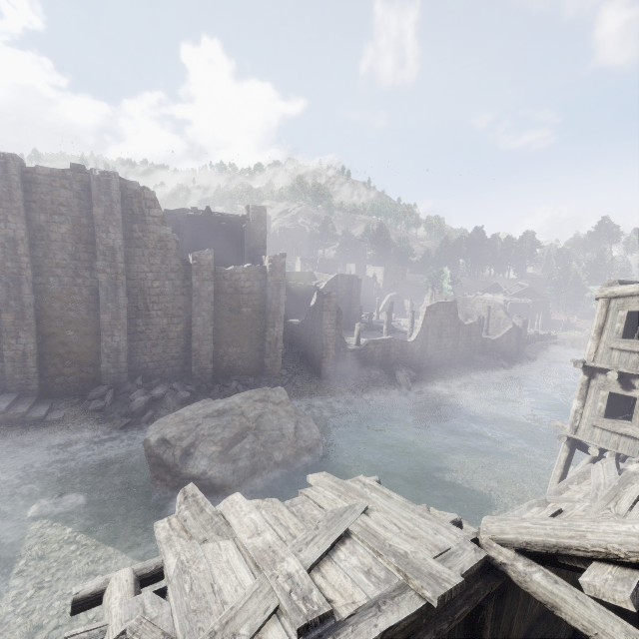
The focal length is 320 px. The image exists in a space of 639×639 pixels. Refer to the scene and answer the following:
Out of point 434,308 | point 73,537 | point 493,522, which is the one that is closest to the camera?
point 493,522

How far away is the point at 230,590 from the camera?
13.0 feet

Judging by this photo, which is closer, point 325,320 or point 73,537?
point 73,537

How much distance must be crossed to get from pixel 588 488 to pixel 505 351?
3851 centimetres

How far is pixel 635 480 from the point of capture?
17.2ft

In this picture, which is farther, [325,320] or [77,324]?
[325,320]

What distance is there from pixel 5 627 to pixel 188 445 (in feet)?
20.3

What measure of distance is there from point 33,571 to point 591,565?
14207mm

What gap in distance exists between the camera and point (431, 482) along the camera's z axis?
52.8 ft

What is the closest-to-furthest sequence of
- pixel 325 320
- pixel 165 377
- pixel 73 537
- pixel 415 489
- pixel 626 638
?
pixel 626 638 < pixel 73 537 < pixel 415 489 < pixel 165 377 < pixel 325 320

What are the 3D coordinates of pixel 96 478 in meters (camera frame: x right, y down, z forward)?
(-9.71, 6.93, 13.91)

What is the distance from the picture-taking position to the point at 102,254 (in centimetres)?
1809

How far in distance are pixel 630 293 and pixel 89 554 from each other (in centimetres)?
1983

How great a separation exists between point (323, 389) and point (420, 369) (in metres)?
12.2

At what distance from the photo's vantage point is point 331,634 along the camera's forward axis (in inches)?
134

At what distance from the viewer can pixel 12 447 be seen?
14.7 m

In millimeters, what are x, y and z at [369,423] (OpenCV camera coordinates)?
(3435, 7108, 21766)

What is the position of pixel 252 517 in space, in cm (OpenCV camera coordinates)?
(-113, 332, 536)

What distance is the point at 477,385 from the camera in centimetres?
3092

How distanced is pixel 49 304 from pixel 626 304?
85.7ft

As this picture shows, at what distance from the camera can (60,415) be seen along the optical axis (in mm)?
16922

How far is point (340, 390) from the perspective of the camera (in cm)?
2552

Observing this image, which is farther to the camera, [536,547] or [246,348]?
[246,348]
